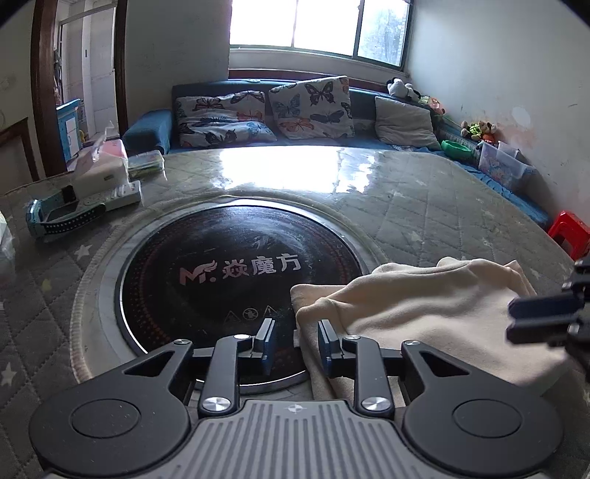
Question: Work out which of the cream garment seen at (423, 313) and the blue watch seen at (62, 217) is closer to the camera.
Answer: The cream garment

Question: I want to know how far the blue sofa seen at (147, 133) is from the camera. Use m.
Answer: ~1.072 m

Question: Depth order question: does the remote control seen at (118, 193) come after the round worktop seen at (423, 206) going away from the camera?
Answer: No

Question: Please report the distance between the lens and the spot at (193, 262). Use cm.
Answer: ~25.3 cm

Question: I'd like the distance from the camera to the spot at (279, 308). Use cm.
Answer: ~22.0 cm

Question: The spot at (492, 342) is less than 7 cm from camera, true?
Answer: No

